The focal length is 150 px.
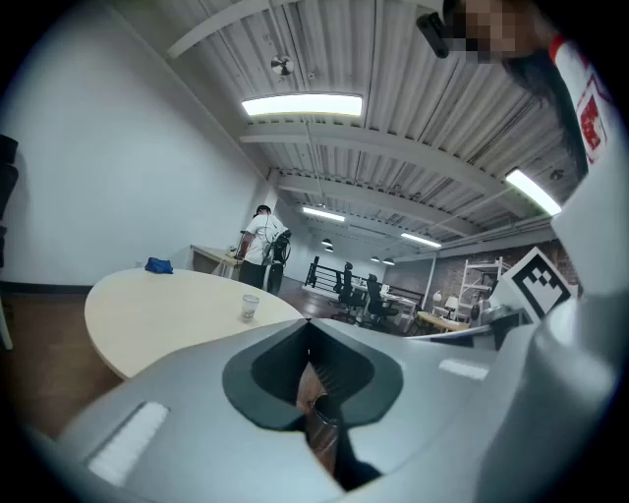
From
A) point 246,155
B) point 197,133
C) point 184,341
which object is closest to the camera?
point 184,341

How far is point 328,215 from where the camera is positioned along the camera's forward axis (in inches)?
138.43

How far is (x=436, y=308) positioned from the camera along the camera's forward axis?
2.569 metres

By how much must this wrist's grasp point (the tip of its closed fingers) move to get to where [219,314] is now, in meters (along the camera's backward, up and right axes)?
(-0.384, -0.202, -0.357)

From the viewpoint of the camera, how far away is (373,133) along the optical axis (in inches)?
55.47

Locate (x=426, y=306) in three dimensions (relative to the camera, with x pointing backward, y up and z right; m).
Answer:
(-3.571, -1.696, 3.450)

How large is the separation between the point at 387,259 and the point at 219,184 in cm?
465.4

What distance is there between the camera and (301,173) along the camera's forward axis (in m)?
2.923

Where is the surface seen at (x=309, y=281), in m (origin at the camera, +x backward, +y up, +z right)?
(-4.566, -1.018, -0.025)

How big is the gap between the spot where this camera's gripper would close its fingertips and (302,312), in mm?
2687

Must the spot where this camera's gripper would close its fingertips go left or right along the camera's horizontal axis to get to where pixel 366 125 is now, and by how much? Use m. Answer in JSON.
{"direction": "right", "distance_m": 0.659}

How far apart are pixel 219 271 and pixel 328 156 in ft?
8.928

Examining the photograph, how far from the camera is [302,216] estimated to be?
15.473 ft

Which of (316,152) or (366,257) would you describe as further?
(366,257)

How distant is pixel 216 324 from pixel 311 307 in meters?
2.756

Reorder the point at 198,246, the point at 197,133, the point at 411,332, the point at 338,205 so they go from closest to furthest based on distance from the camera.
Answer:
the point at 197,133 → the point at 198,246 → the point at 411,332 → the point at 338,205

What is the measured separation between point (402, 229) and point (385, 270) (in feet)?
4.654

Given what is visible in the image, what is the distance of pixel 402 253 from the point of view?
427.9cm

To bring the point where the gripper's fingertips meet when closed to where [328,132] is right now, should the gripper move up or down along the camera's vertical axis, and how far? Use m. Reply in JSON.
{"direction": "up", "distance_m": 1.489}

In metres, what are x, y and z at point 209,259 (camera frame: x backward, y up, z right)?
(-2.132, -0.175, -1.621)

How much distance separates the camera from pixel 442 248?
11.056 feet

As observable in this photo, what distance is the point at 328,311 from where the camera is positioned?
2967mm

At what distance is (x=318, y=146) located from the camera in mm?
2023

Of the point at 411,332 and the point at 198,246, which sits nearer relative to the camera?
the point at 198,246

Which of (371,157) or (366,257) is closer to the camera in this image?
(371,157)

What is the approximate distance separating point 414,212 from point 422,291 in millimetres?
2877

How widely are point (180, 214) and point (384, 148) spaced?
2584 mm
